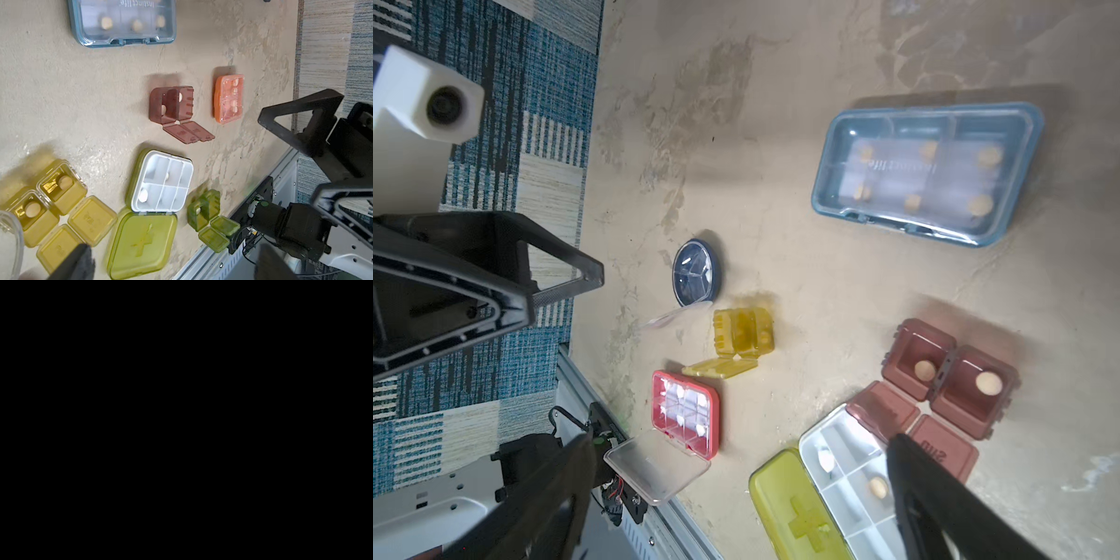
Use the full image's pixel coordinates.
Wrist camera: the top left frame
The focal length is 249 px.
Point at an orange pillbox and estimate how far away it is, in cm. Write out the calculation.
Position in the image: (228, 98)
Endpoints: (227, 122), (229, 75)
Size in pixels = √((229 - 227)² + (122 - 75)²) = 47 px
Actual size ≈ 6.8 cm
Depth = focal length × actual size / size in pixels = 249 × 6.8 / 47 = 36.0 cm
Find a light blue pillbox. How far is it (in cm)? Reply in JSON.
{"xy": [119, 1], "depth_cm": 21.6}
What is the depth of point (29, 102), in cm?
18.7
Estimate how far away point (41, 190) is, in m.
0.20
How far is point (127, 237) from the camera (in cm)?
27.5
